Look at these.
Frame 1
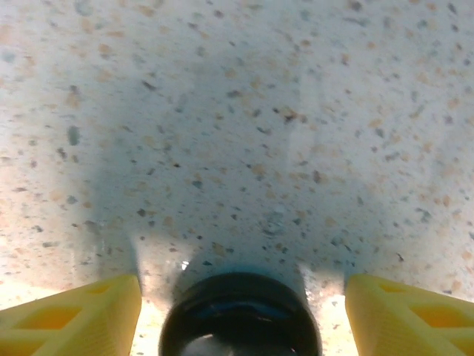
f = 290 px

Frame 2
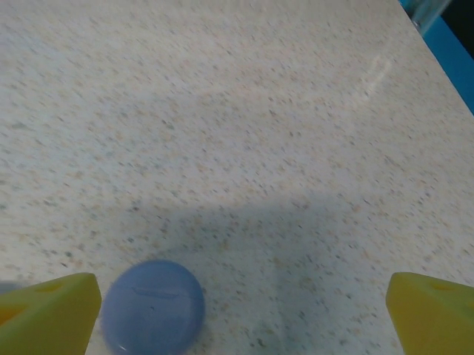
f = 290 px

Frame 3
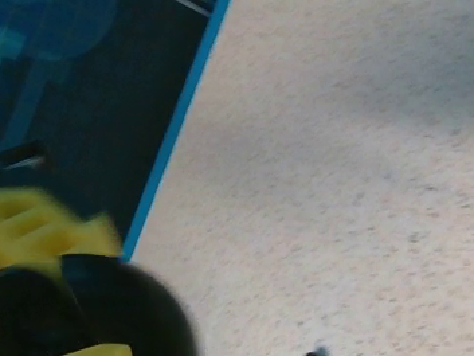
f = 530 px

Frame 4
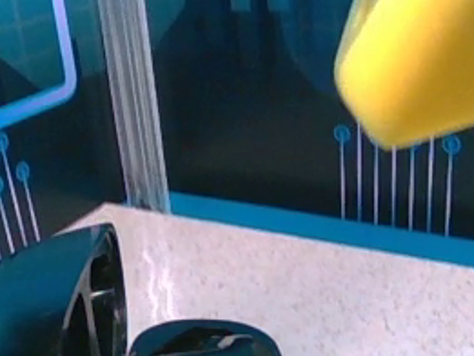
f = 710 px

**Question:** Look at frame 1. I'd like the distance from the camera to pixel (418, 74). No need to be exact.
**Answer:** ~0.08 m

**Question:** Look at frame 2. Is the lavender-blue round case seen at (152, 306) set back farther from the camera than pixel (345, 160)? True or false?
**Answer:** false

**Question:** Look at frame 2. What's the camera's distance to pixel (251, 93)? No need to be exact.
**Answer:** ~0.25 m

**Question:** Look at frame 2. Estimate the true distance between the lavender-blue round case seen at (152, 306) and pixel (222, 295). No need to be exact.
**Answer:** ~0.04 m

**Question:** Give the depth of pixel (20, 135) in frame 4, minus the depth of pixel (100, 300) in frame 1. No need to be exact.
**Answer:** 0.64 m

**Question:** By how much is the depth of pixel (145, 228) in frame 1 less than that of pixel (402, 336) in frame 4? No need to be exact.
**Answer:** 0.46 m

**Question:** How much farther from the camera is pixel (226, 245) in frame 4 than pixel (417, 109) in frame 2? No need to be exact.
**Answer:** 0.44 m

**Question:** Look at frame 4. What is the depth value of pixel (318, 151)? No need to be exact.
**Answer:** ~0.76 m

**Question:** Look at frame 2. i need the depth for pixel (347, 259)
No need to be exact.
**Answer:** ~0.18 m

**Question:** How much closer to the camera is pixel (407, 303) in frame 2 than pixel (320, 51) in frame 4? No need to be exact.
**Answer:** 0.63 m

